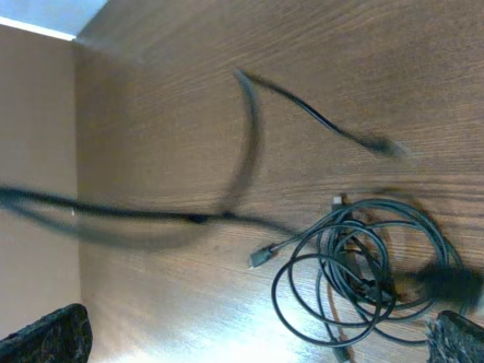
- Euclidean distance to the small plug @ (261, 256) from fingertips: 29.2 centimeters
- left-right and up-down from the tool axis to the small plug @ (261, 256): left: 0.5 centimeters, then down: 14.8 centimeters
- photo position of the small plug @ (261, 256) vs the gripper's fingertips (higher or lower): higher
